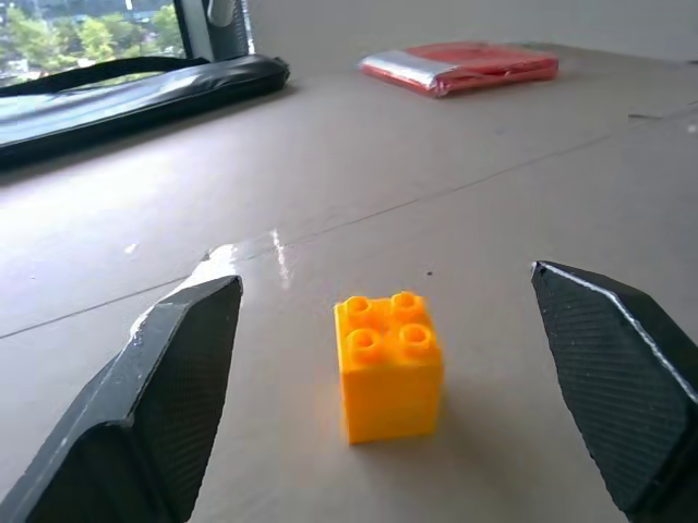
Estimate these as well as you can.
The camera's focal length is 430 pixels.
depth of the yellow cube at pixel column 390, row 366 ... 12 centimetres.
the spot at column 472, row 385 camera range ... 15 centimetres.
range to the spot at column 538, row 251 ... 23 centimetres.
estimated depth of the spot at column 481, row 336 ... 18 centimetres.
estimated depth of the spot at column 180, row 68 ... 50 centimetres.
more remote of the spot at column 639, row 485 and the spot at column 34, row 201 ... The spot at column 34, row 201.
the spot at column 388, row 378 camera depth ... 12 centimetres.
